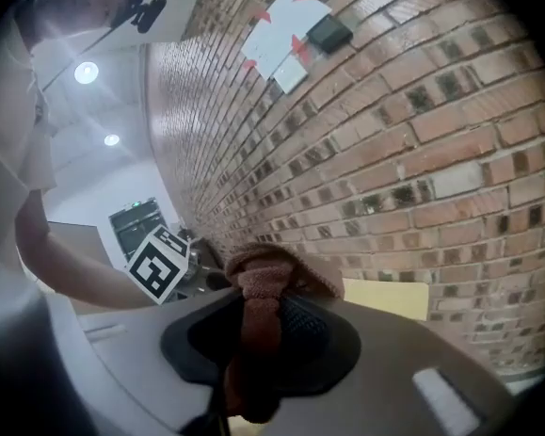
Let me know the depth of the brown cloth located at [282, 269]. Report lengths in inches. -> 3.6
For this image, determine the depth of the spot at [289, 176]. Report lengths in inches. -> 18.9
How far is the spot at [368, 109] from me, looking through this camera in inches? -> 9.3
Find the distance between the spot at [384, 227] and the camera. Report lengths in inches. -> 12.7
depth check: the spot at [253, 92] vs the spot at [252, 213], which is farther -> spot at [252, 213]
For this image, determine the depth of the spot at [222, 232]. Report lengths in inches. -> 50.5
